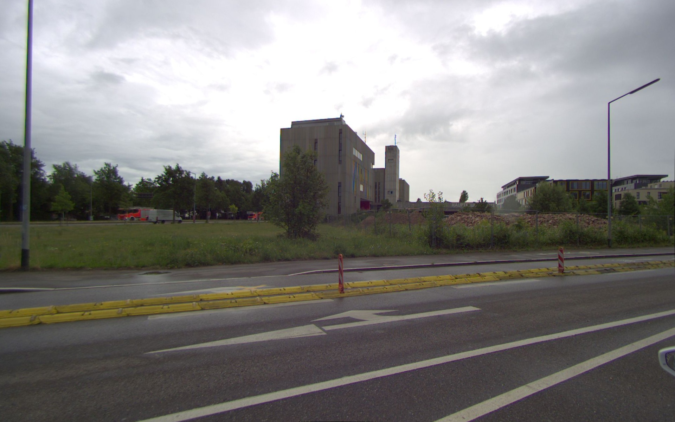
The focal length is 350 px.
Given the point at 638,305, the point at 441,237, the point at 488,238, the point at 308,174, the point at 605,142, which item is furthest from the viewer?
the point at 605,142

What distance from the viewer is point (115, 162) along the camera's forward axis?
7966cm

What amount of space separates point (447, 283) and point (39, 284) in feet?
28.7

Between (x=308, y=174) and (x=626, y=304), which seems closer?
(x=626, y=304)

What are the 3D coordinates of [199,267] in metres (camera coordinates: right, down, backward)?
(-4.10, 1.51, -10.07)

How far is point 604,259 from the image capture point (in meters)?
14.6

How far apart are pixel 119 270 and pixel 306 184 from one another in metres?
10.9

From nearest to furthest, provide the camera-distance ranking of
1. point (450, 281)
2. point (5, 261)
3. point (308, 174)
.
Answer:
point (450, 281), point (5, 261), point (308, 174)

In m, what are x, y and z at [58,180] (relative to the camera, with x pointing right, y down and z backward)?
(-55.33, -6.33, -68.06)

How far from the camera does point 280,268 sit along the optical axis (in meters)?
9.88

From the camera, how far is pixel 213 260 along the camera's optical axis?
35.3 feet

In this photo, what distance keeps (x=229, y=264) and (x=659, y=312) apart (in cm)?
971

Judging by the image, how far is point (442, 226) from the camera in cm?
1627

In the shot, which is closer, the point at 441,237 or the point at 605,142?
the point at 441,237

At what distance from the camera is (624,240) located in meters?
22.4

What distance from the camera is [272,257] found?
11.6 m

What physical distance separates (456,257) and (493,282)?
497 cm

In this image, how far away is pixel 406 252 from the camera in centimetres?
1410

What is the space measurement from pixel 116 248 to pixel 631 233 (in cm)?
2937

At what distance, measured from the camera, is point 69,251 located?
37.3 feet

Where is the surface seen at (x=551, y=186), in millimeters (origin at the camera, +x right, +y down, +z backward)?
(38985, -4824, -63789)

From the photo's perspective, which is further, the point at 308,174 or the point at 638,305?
the point at 308,174

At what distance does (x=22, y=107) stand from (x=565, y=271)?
15012mm
